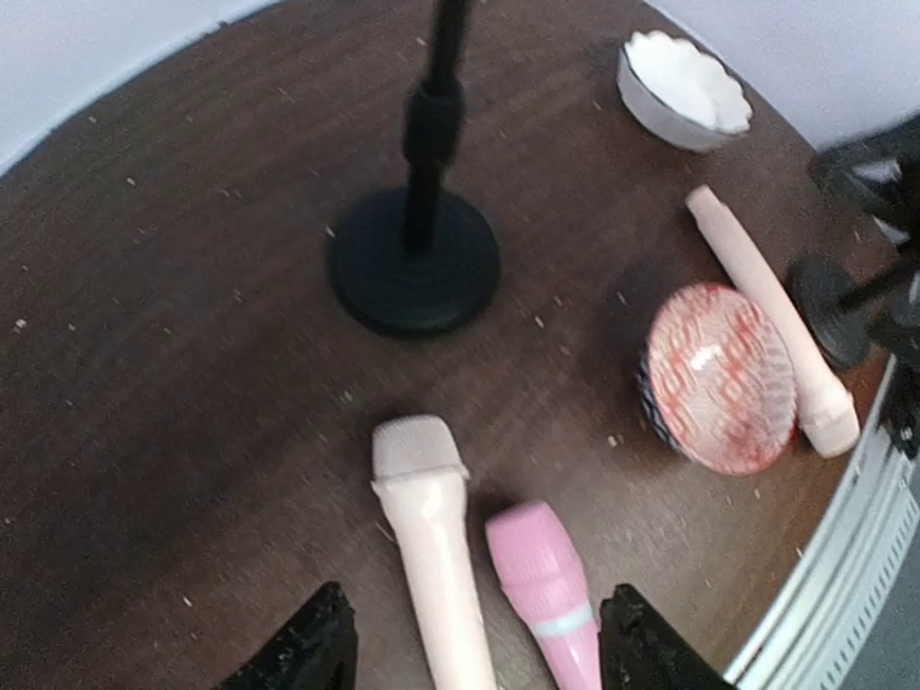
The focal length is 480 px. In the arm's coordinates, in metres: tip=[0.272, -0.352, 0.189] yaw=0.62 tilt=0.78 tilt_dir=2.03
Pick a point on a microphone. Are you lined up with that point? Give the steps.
Microphone: at (538, 564)
Spot straight below the gripper: (432, 561)
Offset right in the picture: about 0.053 m
Offset up in the picture: about -0.002 m
Picture right, in the arm's axes = (cos(yaw), sin(yaw)) = (cos(0.62), sin(0.62)) = (0.814, 0.581)
Picture up, in the arm's axes = (-sin(yaw), cos(yaw)) = (-0.581, 0.814)
Move = offset right * picture right + offset up * picture up = 0.053 * (0.814, 0.581) + (-0.002) * (-0.581, 0.814) = (0.044, 0.029) m
New position = tip + move = (0.272, -0.352) + (0.044, 0.029) = (0.316, -0.323) m
Length of the move = sqrt(0.044^2 + 0.029^2) = 0.053 m
Lined up (within 0.02 m)? 0.053 >= 0.02, so no
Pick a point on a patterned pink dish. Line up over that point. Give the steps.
Patterned pink dish: at (716, 381)
Spot straight below the gripper: (432, 561)
Offset right in the picture: about 0.195 m
Offset up in the picture: about 0.109 m
Picture right, in the arm's axes = (cos(yaw), sin(yaw)) = (cos(0.62), sin(0.62)) = (0.814, 0.581)
Picture up, in the arm's axes = (-sin(yaw), cos(yaw)) = (-0.581, 0.814)
Move = offset right * picture right + offset up * picture up = 0.195 * (0.814, 0.581) + 0.109 * (-0.581, 0.814) = (0.095, 0.202) m
New position = tip + move = (0.272, -0.352) + (0.095, 0.202) = (0.367, -0.150) m
Length of the move = sqrt(0.095^2 + 0.202^2) = 0.223 m
Lined up to begin with (within 0.02 m)? 0.223 >= 0.02, so no
